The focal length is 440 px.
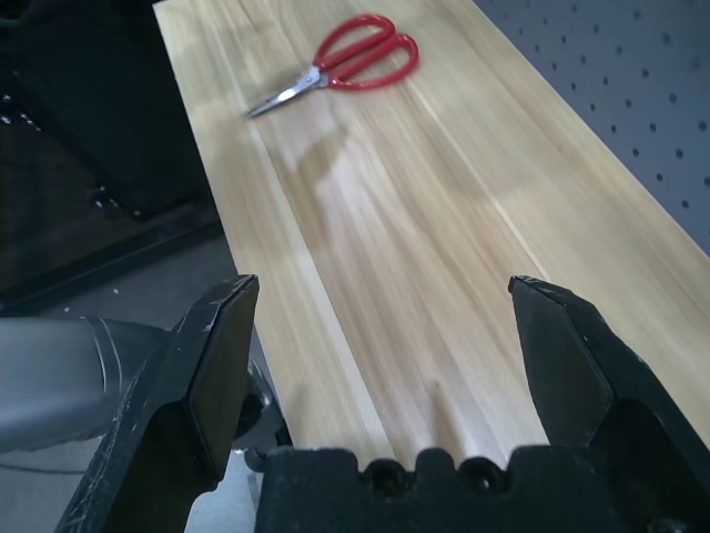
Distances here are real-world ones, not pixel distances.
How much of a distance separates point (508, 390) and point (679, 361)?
9.9cm

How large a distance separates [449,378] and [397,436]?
1.83 inches

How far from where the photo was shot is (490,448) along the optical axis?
24.5 cm

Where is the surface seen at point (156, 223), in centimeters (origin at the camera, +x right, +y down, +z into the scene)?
(-47.5, -9.8, 108.0)

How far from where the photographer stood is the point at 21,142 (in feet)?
4.137

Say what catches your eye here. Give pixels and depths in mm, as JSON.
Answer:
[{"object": "scissors", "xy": [340, 72], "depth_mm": 382}]

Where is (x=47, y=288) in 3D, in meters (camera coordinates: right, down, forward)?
(-0.678, 0.056, 0.975)

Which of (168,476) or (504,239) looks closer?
(168,476)

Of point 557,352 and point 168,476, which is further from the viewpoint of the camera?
point 557,352

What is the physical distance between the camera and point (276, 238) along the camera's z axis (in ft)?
1.053

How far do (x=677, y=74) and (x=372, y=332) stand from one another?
23.2 centimetres

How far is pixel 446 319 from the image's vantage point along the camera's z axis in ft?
0.921

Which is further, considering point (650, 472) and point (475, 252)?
point (475, 252)

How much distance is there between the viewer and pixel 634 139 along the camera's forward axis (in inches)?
11.68

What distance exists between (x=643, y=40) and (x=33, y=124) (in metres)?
0.939

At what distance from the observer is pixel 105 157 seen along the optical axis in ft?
2.888

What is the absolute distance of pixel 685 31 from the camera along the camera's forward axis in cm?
23.7

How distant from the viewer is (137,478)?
0.068 meters
